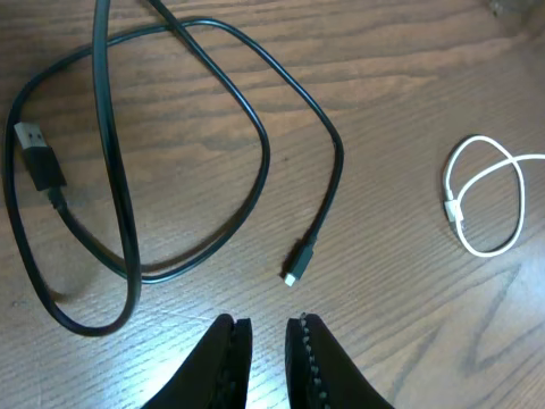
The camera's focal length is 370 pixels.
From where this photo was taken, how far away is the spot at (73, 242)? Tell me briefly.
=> Around 18.6 cm.
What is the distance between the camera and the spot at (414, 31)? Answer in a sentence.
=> It's about 29.8 cm away.
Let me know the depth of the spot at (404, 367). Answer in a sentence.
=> I'd estimate 26.9 cm.
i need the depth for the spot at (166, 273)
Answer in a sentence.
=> The spot at (166, 273) sits about 19.9 cm away.
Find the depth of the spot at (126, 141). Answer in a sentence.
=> It's 20.0 cm away.
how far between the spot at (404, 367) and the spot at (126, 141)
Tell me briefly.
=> 24.4 cm
